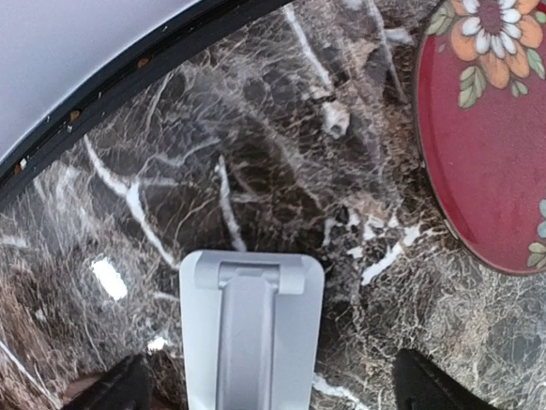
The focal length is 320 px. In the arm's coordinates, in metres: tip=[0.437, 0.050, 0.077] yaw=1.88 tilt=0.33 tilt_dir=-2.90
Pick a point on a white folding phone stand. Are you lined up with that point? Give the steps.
White folding phone stand: at (250, 305)
Going straight down, the gripper lands at: (271, 342)
Offset right in the picture ≈ -0.007 m
Offset up in the picture ≈ 0.014 m
Picture right, in the arm's axes = (cos(yaw), sin(yaw)) = (cos(1.88), sin(1.88)) = (-0.304, 0.953)
Picture up, in the arm's axes = (-sin(yaw), cos(yaw)) = (-0.953, -0.304)
Move = offset right × picture right + offset up × picture up = -0.007 × (-0.304, 0.953) + 0.014 × (-0.953, -0.304) = (-0.011, -0.011) m
New position = tip + move = (0.437, 0.050) + (-0.011, -0.011) = (0.426, 0.039) m
Length of the move = √((-0.011)² + (-0.011)²) = 0.016 m
Lined up (within 0.02 m)? 0.016 < 0.02, so yes
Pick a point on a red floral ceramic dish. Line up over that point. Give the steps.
Red floral ceramic dish: at (494, 86)
Going straight down, the gripper lands at: (271, 342)
Offset right in the picture ≈ 0.119 m
Offset up in the picture ≈ 0.109 m
Picture right, in the arm's axes = (cos(yaw), sin(yaw)) = (cos(1.88), sin(1.88)) = (-0.304, 0.953)
Picture up, in the arm's axes = (-sin(yaw), cos(yaw)) = (-0.953, -0.304)
Move = offset right × picture right + offset up × picture up = 0.119 × (-0.304, 0.953) + 0.109 × (-0.953, -0.304) = (-0.140, 0.080) m
New position = tip + move = (0.437, 0.050) + (-0.140, 0.080) = (0.297, 0.130) m
Length of the move = √((-0.140)² + 0.080²) = 0.161 m
Lined up before moving (within 0.02 m)? 0.161 ≥ 0.02, so no
